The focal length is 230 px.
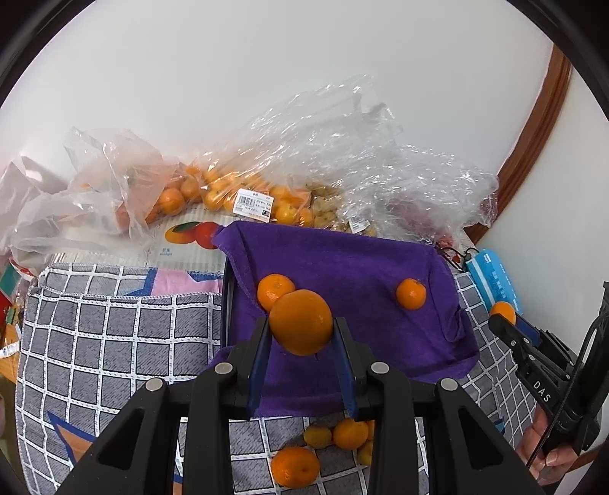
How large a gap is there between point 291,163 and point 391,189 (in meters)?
0.150

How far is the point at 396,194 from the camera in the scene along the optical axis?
0.312m

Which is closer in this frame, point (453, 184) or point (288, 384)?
point (288, 384)

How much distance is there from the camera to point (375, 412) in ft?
0.204

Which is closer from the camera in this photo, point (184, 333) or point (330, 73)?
point (184, 333)

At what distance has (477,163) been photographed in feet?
1.376

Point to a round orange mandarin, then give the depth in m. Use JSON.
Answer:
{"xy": [302, 321], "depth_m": 0.103}

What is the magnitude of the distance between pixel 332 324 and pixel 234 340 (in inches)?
5.33

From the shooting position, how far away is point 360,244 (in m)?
0.321

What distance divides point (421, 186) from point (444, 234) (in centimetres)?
16.5

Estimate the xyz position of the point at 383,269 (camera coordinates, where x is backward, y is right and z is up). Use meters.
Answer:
(-0.330, 0.122, -0.007)

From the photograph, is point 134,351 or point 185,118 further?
point 185,118

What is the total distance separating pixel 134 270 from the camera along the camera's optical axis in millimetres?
227

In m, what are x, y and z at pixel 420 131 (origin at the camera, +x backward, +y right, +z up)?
(-0.354, 0.231, 0.255)

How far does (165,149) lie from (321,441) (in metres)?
0.446

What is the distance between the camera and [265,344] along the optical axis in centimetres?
9.8

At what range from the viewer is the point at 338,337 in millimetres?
96

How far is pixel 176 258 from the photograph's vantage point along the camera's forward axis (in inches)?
10.09

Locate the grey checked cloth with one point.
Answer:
(99,327)
